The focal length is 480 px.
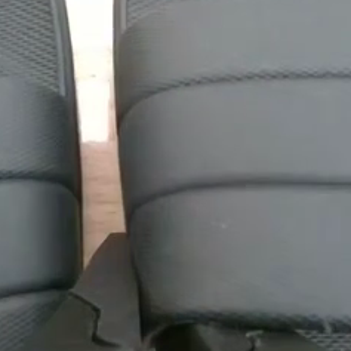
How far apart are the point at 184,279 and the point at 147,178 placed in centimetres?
1.9

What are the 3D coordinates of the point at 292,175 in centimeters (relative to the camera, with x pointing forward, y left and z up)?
(8.1, -1.9, 0.0)

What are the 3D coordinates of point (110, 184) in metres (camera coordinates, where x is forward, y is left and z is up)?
(0.146, 0.020, -0.003)

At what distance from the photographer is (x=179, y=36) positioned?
0.091 meters

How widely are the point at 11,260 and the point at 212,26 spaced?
58 mm

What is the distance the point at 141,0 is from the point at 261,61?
4.4 centimetres

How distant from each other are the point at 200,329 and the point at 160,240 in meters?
0.018

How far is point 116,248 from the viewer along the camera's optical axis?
99mm

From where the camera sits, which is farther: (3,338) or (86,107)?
(86,107)

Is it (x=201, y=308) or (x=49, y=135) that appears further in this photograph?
(x=49, y=135)

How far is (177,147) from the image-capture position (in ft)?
0.275

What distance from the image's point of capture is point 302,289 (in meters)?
0.074

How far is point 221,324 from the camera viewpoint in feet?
0.224

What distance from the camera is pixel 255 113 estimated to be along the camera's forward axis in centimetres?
8.5

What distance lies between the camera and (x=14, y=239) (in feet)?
0.290

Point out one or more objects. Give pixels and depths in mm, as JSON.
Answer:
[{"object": "black slides", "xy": [185, 147], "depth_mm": 84}]

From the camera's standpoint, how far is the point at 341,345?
7.1 centimetres

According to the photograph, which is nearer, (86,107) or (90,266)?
(90,266)
